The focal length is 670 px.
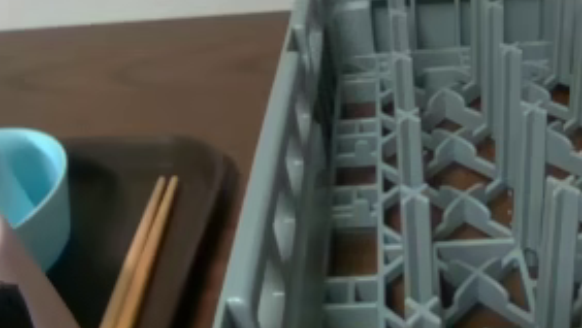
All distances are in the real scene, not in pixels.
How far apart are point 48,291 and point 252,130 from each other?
193mm

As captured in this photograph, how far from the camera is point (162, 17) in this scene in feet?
2.085

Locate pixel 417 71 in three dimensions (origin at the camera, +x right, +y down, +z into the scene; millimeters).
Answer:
(90, -65, 461)

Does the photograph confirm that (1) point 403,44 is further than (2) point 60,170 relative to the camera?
Yes

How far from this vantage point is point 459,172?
37.5 centimetres

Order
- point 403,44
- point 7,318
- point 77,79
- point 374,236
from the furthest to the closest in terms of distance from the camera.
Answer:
point 77,79 > point 403,44 > point 374,236 > point 7,318

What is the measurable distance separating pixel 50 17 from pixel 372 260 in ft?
1.509

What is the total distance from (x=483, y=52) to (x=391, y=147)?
9.2 centimetres

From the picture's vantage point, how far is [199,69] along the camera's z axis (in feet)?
1.778

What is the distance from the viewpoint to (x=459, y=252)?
12.52 inches

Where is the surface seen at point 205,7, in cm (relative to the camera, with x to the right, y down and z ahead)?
(-7.8, -14.7, 62.1)

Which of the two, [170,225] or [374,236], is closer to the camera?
[374,236]

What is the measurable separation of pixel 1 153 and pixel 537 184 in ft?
0.950

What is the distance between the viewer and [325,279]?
1.038 ft

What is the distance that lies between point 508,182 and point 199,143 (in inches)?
7.70

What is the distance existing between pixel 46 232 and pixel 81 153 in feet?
0.379

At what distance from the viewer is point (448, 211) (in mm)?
332

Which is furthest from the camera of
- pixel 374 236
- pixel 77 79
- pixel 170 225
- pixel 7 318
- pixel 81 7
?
pixel 81 7

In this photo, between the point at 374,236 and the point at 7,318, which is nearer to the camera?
the point at 7,318

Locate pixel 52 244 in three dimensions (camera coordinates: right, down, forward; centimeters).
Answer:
(-11.8, 3.9, 35.3)

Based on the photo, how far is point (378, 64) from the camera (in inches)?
18.52

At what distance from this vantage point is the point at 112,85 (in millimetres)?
540

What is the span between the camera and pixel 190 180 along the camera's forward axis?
1.351 feet
